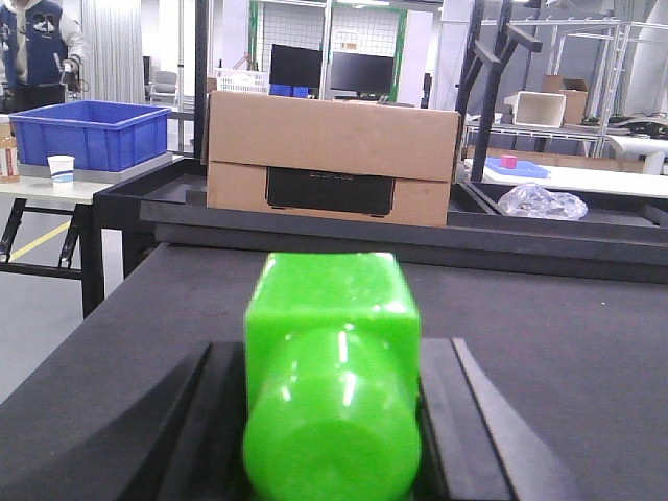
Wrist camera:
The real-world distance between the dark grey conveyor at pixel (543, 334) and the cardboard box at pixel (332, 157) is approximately 0.454m.
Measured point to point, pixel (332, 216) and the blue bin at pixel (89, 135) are 0.839m apart.
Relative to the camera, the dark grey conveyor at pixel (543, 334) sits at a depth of 0.752m.
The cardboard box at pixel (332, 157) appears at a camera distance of 0.937m.
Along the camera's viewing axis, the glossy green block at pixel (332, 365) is 0.082m out.
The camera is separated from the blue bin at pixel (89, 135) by 1.425m.
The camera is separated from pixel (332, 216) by 0.962m.
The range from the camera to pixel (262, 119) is 0.922m.
